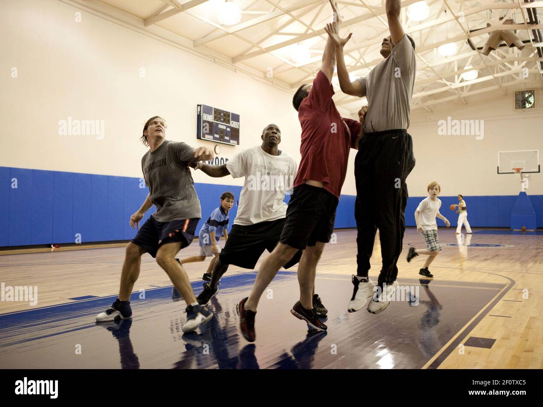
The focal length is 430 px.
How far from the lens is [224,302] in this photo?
4596 millimetres

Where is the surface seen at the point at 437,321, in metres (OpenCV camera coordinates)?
(1.45, 1.03, 3.78)

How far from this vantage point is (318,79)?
9.83 ft

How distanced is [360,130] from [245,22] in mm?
10911

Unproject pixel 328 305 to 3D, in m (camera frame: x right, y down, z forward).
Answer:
(0.59, 1.05, 4.43)

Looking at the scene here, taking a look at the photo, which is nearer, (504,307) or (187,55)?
(504,307)

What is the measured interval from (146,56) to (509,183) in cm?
1868

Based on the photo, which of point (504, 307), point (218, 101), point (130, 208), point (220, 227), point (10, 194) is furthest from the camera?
point (218, 101)

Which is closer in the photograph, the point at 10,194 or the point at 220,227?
the point at 220,227

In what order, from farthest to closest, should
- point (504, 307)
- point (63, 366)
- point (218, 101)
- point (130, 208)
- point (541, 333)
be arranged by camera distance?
point (218, 101) → point (130, 208) → point (504, 307) → point (541, 333) → point (63, 366)

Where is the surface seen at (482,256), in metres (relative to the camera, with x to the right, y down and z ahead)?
(4.46, 1.13, 9.16)

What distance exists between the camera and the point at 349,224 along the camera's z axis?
77.2 feet

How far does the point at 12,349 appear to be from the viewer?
2.93 m

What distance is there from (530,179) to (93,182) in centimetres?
2047

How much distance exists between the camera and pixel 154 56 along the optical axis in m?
12.9

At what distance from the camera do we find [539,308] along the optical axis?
4272mm

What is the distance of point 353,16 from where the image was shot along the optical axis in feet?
49.3

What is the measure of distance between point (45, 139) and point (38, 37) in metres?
2.35

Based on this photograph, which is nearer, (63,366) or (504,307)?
(63,366)

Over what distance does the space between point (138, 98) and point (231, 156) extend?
160 inches

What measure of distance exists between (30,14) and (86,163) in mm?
3635

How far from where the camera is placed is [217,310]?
167 inches

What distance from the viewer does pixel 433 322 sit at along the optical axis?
3728mm
